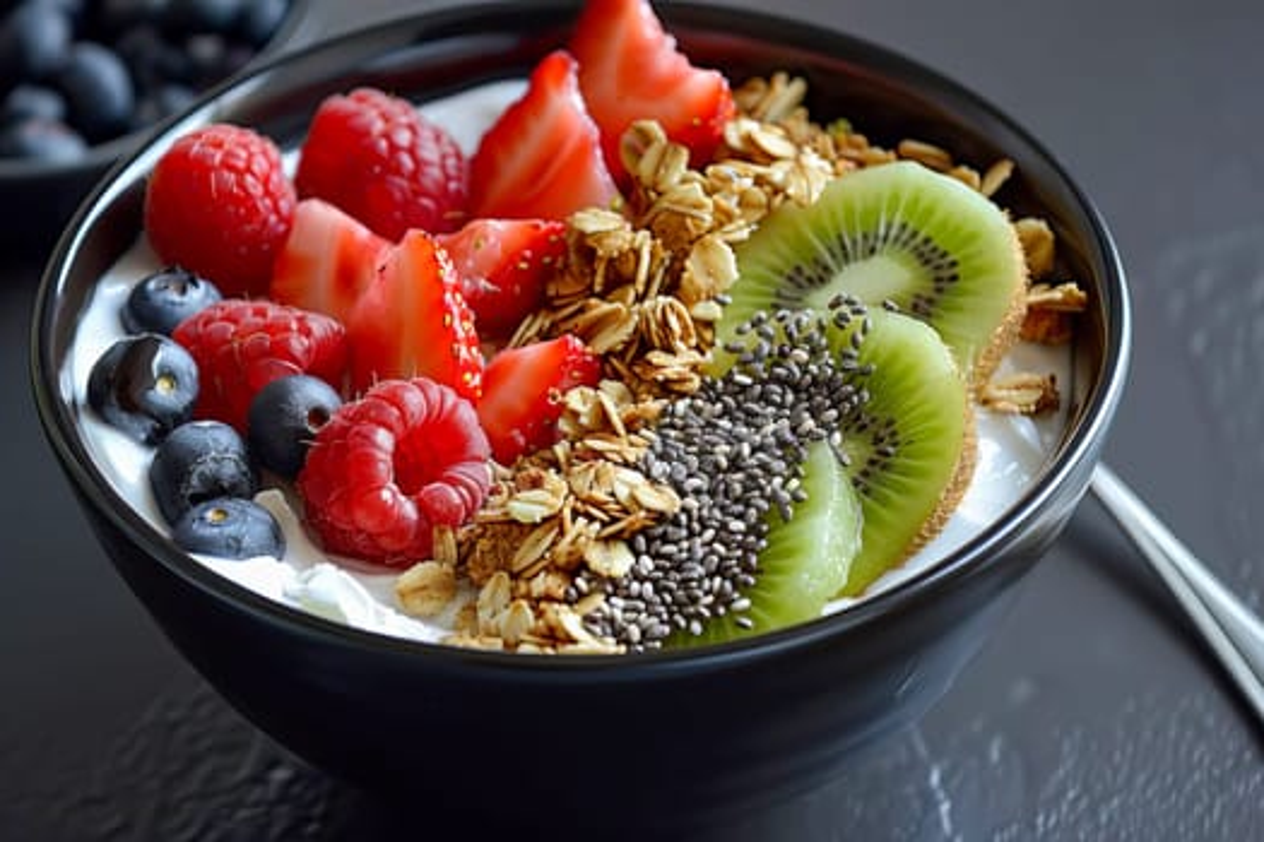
<question>How far does the raspberry located at x=396, y=472 sit from the blueberry located at x=143, y=386? Answer in centimetres. Reply in plain English.</question>
<answer>3.6 cm or so.</answer>
<question>Would the raspberry located at x=396, y=472 make it through a 3.3 cm-wide passage? (Y/N)</question>
<answer>Y</answer>
<question>Edge to edge, how wide is the strawberry slice located at x=542, y=152? Answer in centimetres. Reply in plain English.</question>
<answer>roughly 2.1 cm</answer>
<question>How wide is the blueberry located at x=143, y=386 where the fingers would close on it? Answer in centimetres. Reply in plain English.</question>
<answer>Maybe 1.5 cm.</answer>
